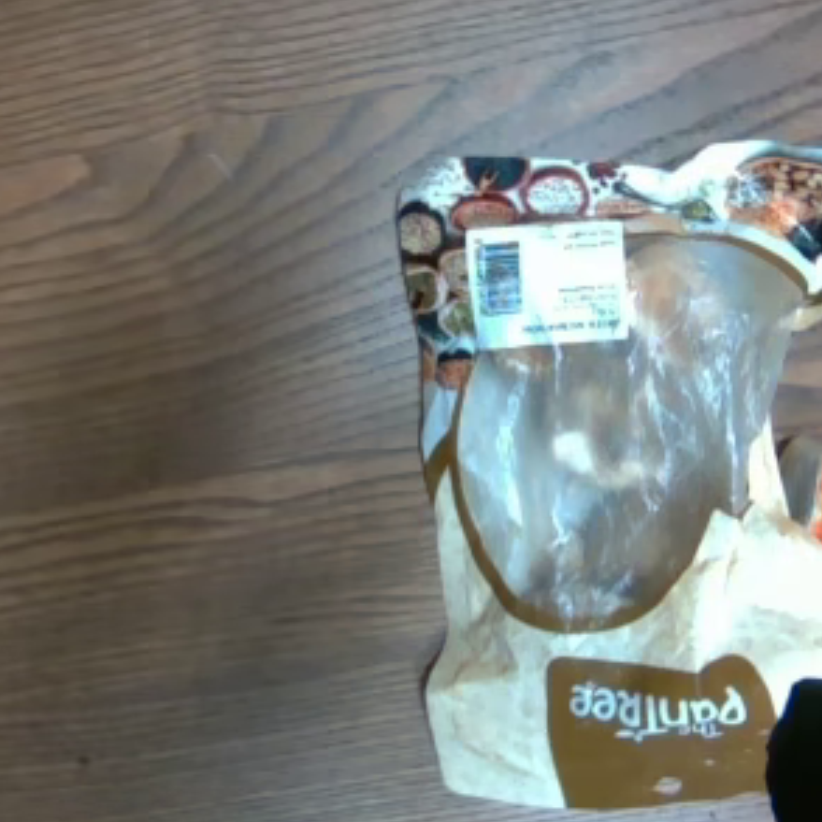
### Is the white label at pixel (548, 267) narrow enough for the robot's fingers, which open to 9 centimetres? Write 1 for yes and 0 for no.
1

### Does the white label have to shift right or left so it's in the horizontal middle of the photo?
Left.

